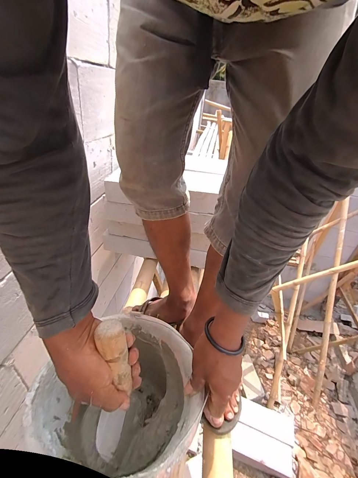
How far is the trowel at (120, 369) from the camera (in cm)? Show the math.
Opposite edges: (109, 318), (111, 458)
True size: about 18.2 cm
Size in the image = sqrt((111 - 109)^2 + (458 - 318)^2) = 140 px
Focal length: about 220 px
Depth = focal length * true size / size in the image = 220 * 18.2 / 140 = 28.6 cm
